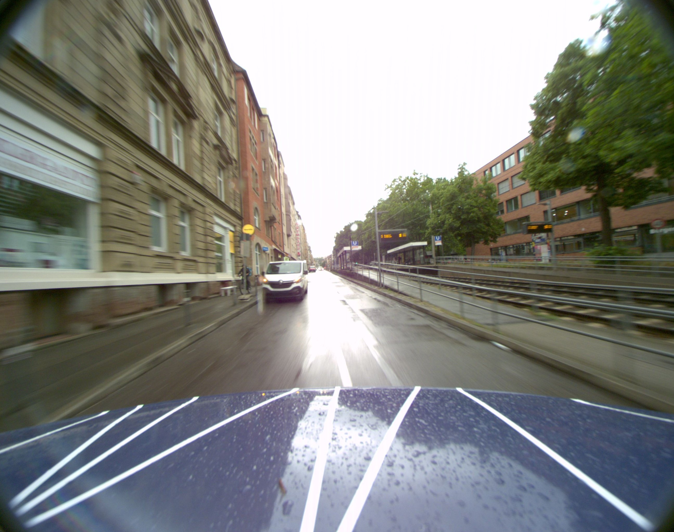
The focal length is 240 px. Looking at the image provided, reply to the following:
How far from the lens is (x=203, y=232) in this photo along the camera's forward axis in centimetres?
1108

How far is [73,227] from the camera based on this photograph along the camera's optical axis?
19.1 feet

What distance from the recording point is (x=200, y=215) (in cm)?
1103

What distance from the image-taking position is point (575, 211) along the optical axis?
32.0 m

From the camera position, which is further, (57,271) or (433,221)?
(433,221)

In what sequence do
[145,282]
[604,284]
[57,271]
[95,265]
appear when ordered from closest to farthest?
1. [57,271]
2. [95,265]
3. [145,282]
4. [604,284]

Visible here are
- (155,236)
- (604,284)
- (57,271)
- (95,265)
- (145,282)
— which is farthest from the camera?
(604,284)

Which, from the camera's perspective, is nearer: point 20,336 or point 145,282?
point 20,336

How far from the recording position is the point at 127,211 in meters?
6.58

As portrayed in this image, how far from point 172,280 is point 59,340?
3.63 m

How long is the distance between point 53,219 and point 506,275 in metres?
21.0

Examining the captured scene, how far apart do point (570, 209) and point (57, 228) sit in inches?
1752

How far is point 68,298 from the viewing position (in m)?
5.26

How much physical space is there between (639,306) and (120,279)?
15.2 m

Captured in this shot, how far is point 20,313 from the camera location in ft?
14.1

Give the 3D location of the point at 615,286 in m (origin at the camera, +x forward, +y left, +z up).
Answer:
(10.01, -11.74, -0.77)

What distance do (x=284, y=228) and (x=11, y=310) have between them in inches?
1458

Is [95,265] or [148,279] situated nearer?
[95,265]

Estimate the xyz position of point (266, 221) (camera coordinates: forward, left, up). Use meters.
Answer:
(26.37, 7.95, 5.19)

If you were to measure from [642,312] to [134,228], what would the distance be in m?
14.7

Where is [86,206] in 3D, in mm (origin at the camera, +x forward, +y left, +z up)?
(5699, 6056, 1503)

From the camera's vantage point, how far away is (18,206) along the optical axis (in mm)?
5956

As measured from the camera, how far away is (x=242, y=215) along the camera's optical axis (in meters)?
19.4
